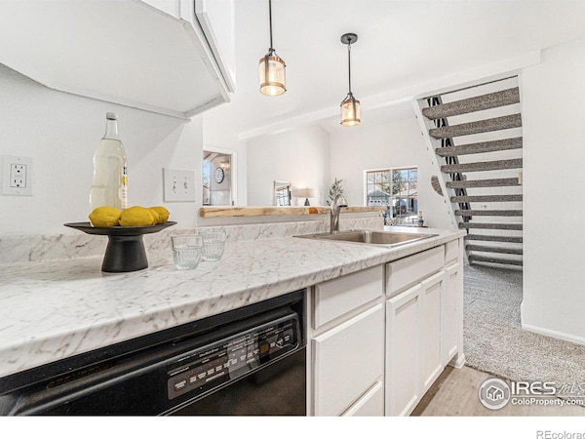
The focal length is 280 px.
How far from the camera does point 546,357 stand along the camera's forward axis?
6.60 ft

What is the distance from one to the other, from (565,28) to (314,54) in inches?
79.5

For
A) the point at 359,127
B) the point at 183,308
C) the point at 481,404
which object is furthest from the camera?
the point at 359,127

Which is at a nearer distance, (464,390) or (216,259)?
(216,259)

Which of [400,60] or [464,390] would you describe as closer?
[464,390]

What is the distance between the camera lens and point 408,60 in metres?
3.00

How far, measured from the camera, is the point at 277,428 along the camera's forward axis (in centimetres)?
48

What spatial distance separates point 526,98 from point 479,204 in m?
3.31

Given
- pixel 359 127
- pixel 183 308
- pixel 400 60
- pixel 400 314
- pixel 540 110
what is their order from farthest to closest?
pixel 359 127 > pixel 400 60 > pixel 540 110 > pixel 400 314 > pixel 183 308

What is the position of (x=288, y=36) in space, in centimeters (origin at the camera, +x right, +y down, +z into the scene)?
(-4, -170, 264)

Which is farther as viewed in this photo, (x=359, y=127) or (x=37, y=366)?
(x=359, y=127)

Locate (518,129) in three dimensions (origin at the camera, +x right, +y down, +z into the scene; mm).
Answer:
(3364, -1348, 4324)

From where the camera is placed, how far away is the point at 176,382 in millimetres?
498

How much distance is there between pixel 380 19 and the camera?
236 cm

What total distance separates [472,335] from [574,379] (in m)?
0.62

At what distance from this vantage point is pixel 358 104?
266 centimetres

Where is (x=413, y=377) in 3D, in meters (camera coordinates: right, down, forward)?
(0.53, 0.69, 1.27)

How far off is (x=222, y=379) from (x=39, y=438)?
0.28 m

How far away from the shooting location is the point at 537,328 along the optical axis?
2418mm

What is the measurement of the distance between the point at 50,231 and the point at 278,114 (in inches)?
177

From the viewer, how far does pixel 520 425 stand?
20.1 inches

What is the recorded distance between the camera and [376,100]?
12.9 feet

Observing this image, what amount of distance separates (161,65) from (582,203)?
2927 millimetres
